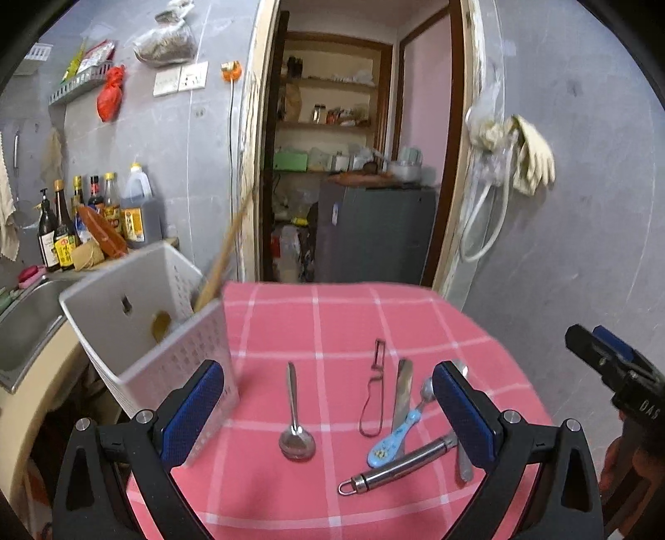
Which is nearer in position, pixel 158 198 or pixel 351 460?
pixel 351 460

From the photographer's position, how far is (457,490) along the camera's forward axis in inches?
6.31

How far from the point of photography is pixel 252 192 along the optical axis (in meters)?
0.688

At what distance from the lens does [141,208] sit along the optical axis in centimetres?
53.5

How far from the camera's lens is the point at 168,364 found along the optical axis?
5.51 inches

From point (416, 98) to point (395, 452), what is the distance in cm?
178.6

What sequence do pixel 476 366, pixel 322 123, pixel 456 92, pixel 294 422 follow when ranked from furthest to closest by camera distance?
pixel 322 123
pixel 456 92
pixel 476 366
pixel 294 422

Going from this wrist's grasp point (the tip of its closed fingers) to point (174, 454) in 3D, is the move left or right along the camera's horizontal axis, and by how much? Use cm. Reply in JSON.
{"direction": "left", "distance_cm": 4.7}

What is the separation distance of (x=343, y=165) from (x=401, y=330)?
1.740 metres

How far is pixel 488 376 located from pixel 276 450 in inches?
11.02

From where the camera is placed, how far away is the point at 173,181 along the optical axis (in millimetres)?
603

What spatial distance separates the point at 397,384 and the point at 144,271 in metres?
0.301

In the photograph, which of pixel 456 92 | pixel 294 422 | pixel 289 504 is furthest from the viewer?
pixel 456 92

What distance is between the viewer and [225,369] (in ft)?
0.703

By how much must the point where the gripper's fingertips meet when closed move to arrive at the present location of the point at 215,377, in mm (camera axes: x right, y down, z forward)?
(-47, 2, -36)

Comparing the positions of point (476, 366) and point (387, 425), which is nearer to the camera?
point (387, 425)

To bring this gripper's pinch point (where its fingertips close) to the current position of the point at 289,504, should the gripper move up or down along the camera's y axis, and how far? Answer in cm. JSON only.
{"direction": "down", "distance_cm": 14.6}

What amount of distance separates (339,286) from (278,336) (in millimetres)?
164

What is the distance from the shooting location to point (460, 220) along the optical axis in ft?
2.602

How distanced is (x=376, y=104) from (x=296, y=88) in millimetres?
635

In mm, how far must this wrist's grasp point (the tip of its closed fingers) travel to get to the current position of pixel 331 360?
202

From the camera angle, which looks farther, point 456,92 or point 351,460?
point 456,92

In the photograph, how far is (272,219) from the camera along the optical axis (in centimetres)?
172.7

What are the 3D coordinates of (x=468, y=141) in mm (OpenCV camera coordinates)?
(476, -504, 668)

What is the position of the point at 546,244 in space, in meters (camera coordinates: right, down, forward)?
(0.636, -0.134, 0.536)

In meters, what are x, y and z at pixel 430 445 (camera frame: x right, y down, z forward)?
(0.097, 0.149, 0.198)

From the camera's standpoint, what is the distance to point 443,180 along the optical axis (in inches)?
33.14
